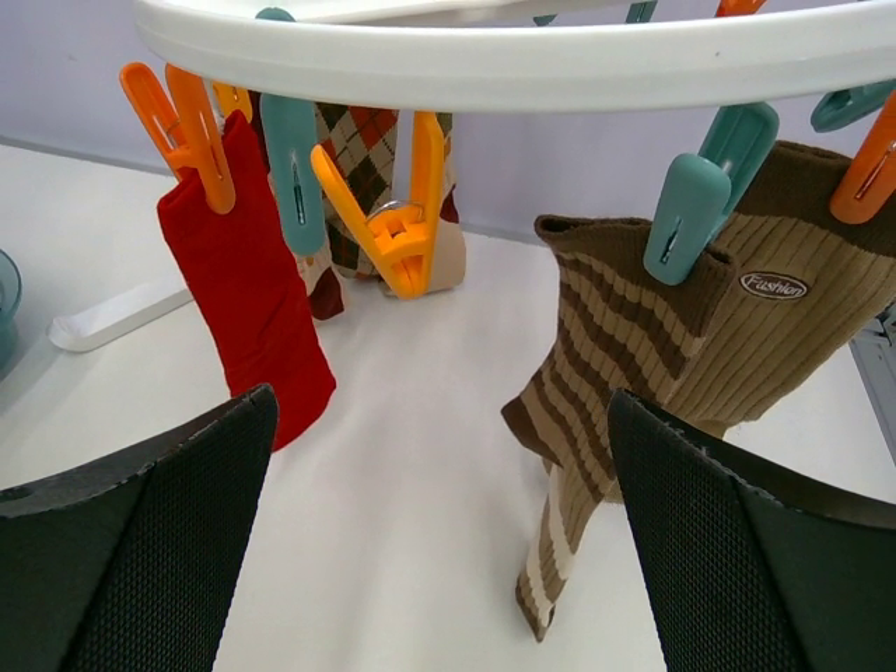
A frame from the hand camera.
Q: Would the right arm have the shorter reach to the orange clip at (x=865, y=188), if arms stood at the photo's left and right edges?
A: Yes
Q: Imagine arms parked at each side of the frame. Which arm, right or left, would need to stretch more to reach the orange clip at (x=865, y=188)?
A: Left
